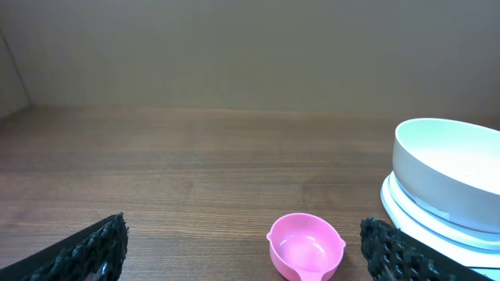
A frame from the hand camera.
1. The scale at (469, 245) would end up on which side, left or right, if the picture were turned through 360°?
right
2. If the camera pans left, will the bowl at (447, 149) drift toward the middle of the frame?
no
